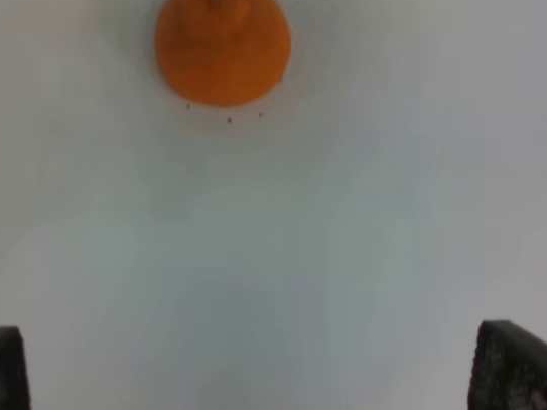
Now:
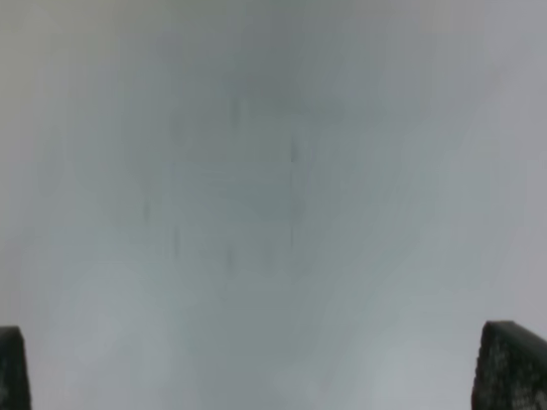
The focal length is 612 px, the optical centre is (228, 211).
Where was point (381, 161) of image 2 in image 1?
[337, 43]
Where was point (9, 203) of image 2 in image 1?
[47, 66]
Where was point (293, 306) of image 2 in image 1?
[273, 150]
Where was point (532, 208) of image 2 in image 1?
[454, 78]
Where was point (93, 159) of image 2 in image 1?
[117, 36]
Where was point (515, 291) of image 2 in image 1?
[450, 140]
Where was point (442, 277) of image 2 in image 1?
[392, 128]
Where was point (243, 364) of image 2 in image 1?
[231, 198]
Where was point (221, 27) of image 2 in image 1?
out of view
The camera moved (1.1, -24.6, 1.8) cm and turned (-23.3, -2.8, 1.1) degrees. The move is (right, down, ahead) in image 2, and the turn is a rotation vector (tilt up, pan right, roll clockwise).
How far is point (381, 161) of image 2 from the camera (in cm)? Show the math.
Match in image 1: (337, 43)
Lens distortion: small
Corrected for the turn = (337, 43) rotated by (23.3, 2.8, -1.1) degrees = (392, -286)
Disparity in y = -286 − 161 = -447 px
Pixels from centre = -286 − 211 = -497 px
Depth = (focal length × move down − pixels from centre × move ahead) / disparity = (612 × (-24.6) − (-497) × 1.8) / (-447) = (-15055.2 − (-894.6)) / (-447) = -14160.6 / (-447) = 31.7 cm
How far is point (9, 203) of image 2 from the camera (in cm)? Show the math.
Match in image 1: (47, 66)
Lens distortion: small
Corrected for the turn = (47, 66) rotated by (23.3, 2.8, -1.1) degrees = (39, -235)
Disparity in y = -235 − 203 = -438 px
Pixels from centre = -235 − 211 = -446 px
Depth = (focal length × move down − pixels from centre × move ahead) / disparity = (612 × (-24.6) − (-446) × 1.8) / (-438) = (-15055.2 − (-802.8)) / (-438) = -14252.4 / (-438) = 32.5 cm
